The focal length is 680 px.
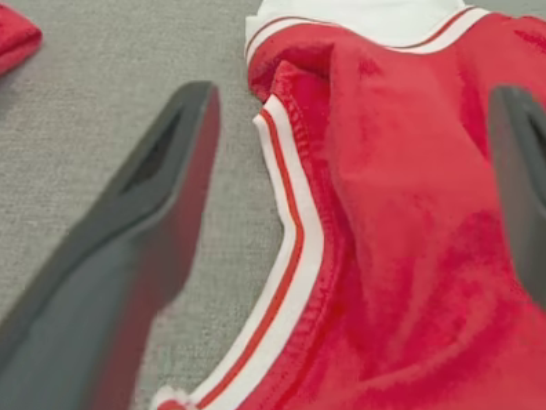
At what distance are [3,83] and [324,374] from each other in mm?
221

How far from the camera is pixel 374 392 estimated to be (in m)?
0.203

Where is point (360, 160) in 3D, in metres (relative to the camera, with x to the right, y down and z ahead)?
(0.032, -0.016, 0.245)

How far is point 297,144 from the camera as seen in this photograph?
0.283 m

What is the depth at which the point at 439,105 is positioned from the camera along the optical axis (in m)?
0.272

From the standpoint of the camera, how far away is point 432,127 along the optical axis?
25.9cm

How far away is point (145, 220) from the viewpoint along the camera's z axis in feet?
0.266

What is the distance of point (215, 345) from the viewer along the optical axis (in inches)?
9.45

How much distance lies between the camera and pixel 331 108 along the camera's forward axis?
0.271 m

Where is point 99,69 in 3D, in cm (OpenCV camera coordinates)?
(-8.8, -6.9, 34.6)

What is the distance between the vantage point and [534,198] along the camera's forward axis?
0.080m

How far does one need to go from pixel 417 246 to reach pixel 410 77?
0.091 meters

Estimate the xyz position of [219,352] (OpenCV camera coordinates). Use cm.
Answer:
(-1.7, 4.7, 23.9)

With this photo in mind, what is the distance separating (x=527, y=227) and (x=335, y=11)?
32.4 centimetres

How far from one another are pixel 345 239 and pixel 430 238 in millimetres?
31

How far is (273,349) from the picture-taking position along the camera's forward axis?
0.741ft

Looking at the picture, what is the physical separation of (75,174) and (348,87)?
0.120 metres

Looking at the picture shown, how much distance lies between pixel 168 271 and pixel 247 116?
23.7cm
